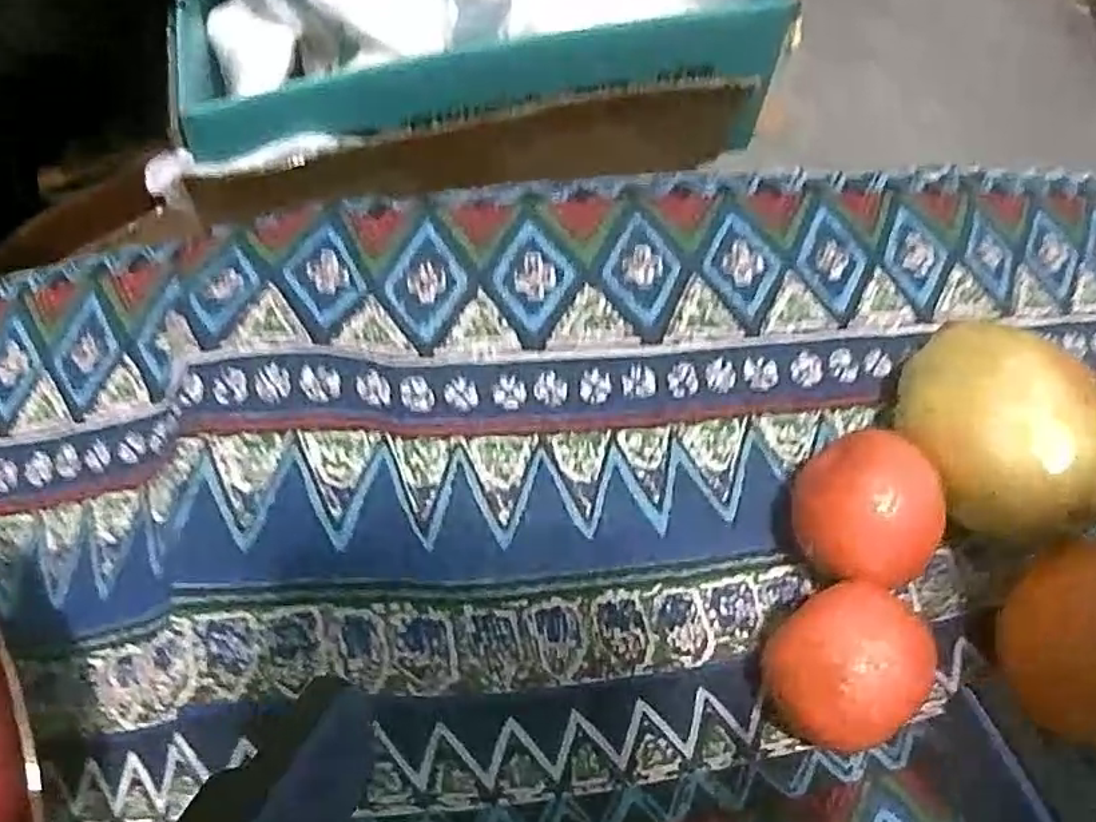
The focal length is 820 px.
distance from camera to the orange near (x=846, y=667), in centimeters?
19.6 cm.

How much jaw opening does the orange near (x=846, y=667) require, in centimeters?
4.3 cm.

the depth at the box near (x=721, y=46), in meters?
0.426 m.

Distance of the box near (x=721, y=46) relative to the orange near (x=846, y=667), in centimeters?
37.0 cm.

